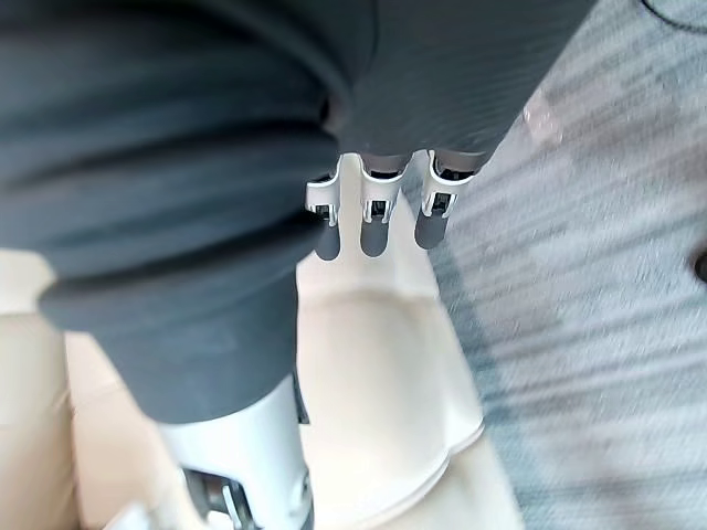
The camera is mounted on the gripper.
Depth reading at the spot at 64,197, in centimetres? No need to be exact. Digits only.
4

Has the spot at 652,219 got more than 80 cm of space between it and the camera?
no

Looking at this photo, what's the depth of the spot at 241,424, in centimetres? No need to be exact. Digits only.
7

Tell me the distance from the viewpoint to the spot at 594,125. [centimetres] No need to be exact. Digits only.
48

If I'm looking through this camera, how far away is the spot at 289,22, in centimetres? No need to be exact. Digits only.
5

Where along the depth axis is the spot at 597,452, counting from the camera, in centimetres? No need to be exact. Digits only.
46

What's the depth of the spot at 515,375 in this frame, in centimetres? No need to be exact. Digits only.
52

